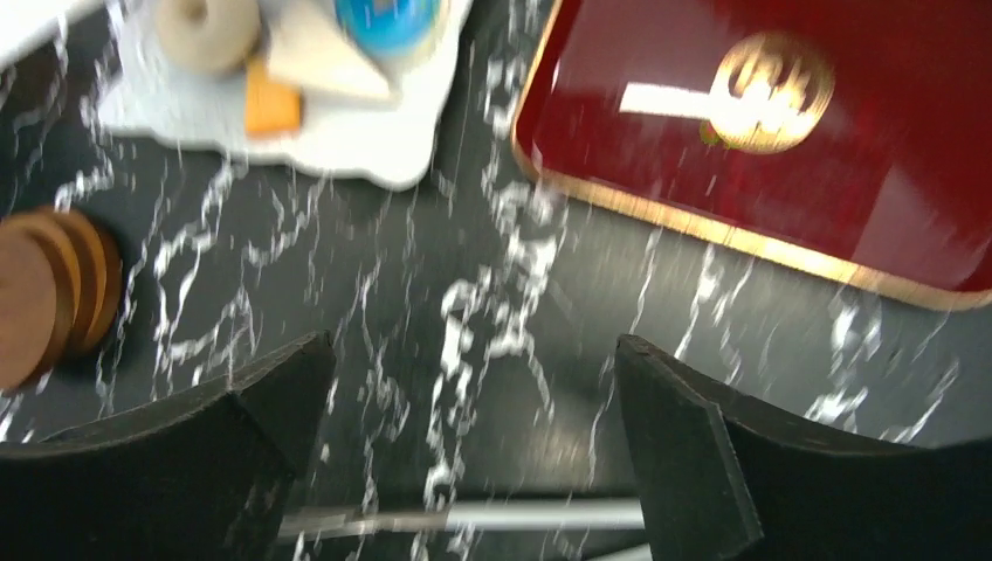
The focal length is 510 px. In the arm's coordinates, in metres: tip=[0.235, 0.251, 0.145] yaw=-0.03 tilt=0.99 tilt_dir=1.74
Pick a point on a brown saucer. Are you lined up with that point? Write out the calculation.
Brown saucer: pixel (35, 285)
Where the gripper would land if it went straight down: (552, 338)
Offset right in the picture ≈ -0.330 m
Offset up in the picture ≈ 0.036 m
Picture right, in the arm's axes = (cos(yaw), sin(yaw)) = (cos(-0.03), sin(-0.03)) = (1.000, -0.030)
Picture up, in the arm's axes = (-sin(yaw), cos(yaw)) = (0.030, 1.000)
Move = offset right × picture right + offset up × picture up = -0.330 × (1.000, -0.030) + 0.036 × (0.030, 1.000) = (-0.329, 0.046) m
Goal = tip + move = (0.235, 0.251) + (-0.329, 0.046) = (-0.094, 0.297) m
Length of the move = √((-0.329)² + 0.046²) = 0.332 m
Lined up (within 0.02 m)? 0.332 ≥ 0.02, so no
